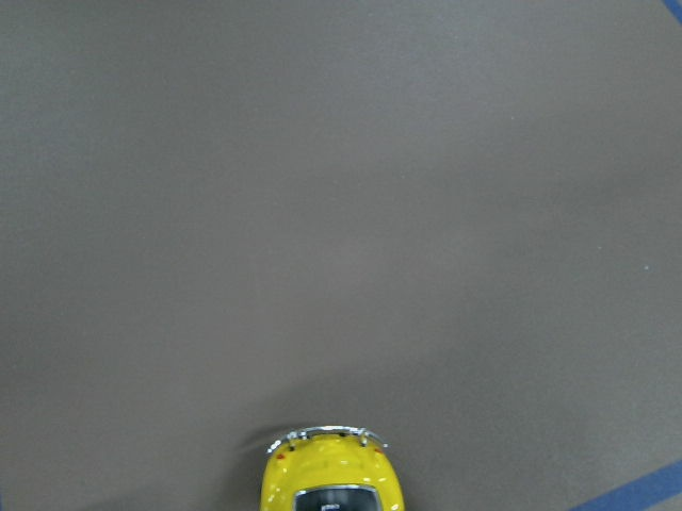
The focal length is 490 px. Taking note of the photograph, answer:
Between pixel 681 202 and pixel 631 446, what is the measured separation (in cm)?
12.3

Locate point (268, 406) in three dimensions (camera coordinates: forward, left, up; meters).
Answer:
(0.187, 0.028, -0.058)

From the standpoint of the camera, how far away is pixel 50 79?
0.774 feet

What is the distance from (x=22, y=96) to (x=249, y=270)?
5.54 inches

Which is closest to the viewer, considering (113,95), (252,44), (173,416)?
(173,416)

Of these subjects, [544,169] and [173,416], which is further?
[544,169]

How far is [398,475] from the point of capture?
181 mm

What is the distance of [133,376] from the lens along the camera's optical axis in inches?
7.36

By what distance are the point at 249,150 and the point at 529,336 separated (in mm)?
149

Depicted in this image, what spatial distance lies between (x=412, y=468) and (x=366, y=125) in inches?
6.14

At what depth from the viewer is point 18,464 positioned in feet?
0.565

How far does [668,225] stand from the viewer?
234 millimetres

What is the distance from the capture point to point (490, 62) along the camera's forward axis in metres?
0.266

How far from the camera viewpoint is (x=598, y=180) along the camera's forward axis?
241mm

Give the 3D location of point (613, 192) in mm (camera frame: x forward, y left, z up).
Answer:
(239, -132, 30)

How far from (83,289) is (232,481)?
9.6cm

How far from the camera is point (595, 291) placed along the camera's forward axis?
21.7 cm

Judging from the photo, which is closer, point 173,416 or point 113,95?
point 173,416

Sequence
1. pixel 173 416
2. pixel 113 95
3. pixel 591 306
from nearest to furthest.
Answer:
pixel 173 416, pixel 591 306, pixel 113 95

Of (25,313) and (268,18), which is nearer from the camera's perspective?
(25,313)

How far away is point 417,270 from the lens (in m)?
0.213

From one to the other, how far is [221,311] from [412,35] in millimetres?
181

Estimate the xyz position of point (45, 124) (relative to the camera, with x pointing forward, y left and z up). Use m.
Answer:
(0.226, 0.136, 0.060)
